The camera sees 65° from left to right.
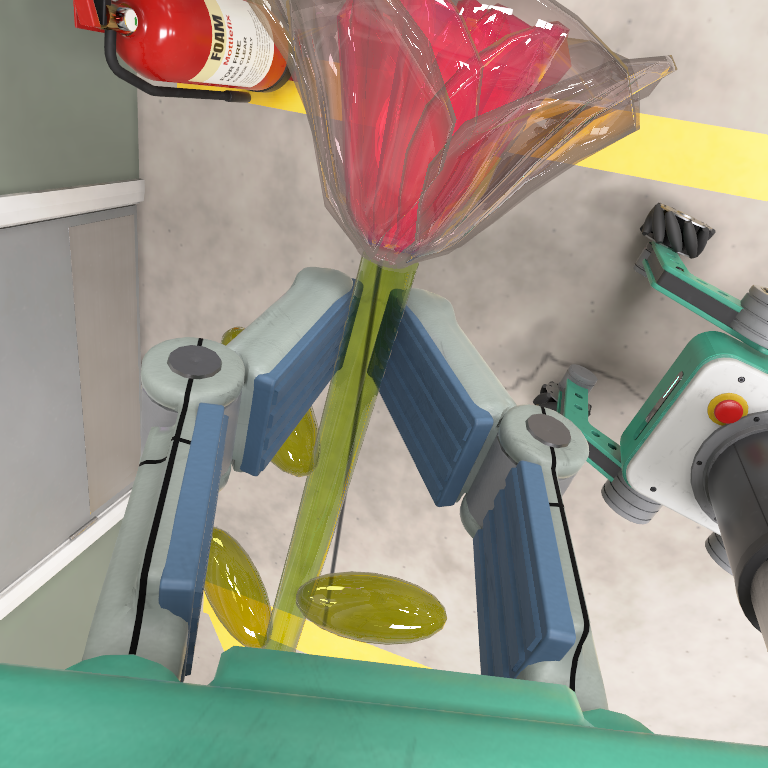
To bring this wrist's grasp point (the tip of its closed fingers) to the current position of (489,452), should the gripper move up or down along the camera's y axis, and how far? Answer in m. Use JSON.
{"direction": "down", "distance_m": 0.019}

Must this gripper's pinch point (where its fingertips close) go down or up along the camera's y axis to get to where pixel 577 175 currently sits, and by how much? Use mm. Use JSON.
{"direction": "up", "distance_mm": 374}

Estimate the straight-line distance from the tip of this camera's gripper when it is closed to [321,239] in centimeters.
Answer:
122.2

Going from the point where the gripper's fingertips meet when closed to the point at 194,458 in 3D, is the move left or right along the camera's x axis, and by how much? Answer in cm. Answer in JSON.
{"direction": "left", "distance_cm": 2.0}

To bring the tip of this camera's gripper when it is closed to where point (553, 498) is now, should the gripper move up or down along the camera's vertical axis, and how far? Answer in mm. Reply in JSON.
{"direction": "down", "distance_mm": 24}

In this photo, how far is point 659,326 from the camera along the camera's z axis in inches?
45.55

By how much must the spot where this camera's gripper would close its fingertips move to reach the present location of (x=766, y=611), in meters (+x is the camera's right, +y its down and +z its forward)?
(0.370, 0.225, 0.449)

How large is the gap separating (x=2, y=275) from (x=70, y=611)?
93.4cm

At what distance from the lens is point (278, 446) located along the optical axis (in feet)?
0.355

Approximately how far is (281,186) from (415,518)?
0.847m

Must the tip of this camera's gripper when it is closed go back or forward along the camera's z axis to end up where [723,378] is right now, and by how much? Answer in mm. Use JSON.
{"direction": "forward", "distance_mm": 651}

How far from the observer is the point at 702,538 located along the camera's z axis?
4.249 ft

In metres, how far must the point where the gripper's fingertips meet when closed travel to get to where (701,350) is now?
0.817

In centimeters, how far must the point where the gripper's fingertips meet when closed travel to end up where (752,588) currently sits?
66.3

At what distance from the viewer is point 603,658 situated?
149.6 cm

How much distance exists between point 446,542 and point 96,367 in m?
0.947

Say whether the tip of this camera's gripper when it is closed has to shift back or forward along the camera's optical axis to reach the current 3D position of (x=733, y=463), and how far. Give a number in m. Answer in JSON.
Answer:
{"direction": "forward", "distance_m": 0.626}

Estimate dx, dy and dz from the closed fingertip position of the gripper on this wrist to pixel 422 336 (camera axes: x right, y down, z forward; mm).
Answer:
(11, -1, -12)

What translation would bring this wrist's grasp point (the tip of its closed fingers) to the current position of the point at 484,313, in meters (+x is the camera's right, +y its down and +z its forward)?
(0.214, -0.139, 1.127)

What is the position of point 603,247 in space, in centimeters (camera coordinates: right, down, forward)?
(41.4, -25.7, 113.4)
